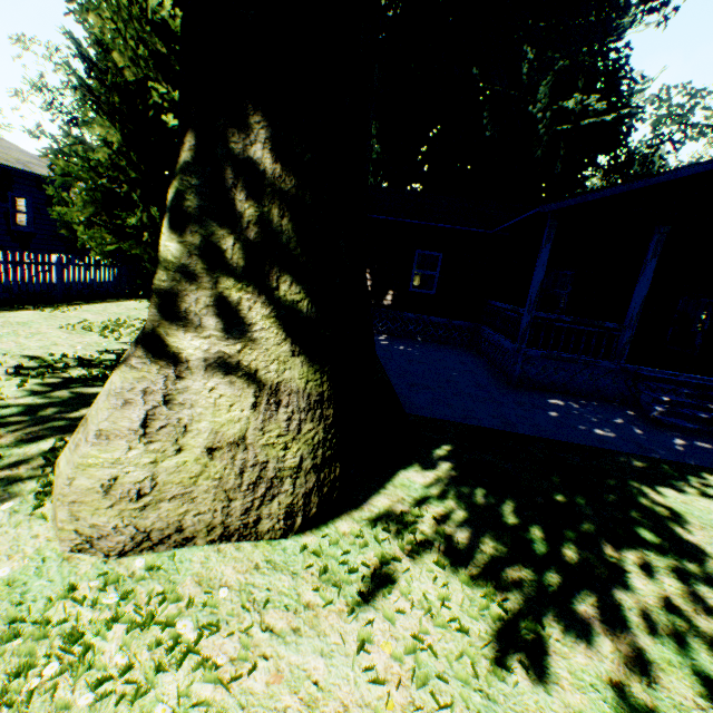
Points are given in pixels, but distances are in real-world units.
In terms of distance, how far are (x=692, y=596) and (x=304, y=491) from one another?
368cm

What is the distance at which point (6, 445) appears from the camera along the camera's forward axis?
3986mm

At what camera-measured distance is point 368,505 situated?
388 cm

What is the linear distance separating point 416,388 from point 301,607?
6036mm

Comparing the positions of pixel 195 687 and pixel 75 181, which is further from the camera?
pixel 75 181

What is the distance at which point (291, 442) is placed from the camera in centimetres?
312

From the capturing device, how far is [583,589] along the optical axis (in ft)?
10.4

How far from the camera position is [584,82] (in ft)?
82.6

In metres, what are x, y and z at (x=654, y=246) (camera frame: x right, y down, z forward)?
(7.16, -2.64, 8.57)

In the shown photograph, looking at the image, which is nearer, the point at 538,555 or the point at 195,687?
the point at 195,687

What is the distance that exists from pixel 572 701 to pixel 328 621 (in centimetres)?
163

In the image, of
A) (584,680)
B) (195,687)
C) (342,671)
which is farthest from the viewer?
(584,680)

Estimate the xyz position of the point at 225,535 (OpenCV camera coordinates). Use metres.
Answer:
(-1.12, 1.53, 3.06)

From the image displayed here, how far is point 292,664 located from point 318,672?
17 centimetres

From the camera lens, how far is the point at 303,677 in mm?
2176

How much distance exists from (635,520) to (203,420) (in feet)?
16.6

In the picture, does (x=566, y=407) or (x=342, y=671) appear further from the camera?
(x=566, y=407)

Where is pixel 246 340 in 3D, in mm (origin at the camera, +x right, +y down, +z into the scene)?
(-901, -133, 2928)

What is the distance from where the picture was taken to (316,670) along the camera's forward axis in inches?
87.7

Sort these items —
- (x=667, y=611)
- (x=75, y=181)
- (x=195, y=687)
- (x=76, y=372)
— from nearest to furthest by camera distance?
(x=195, y=687), (x=667, y=611), (x=76, y=372), (x=75, y=181)

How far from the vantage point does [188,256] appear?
286 centimetres

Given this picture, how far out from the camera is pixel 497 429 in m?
6.54

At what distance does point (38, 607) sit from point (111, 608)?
449 mm
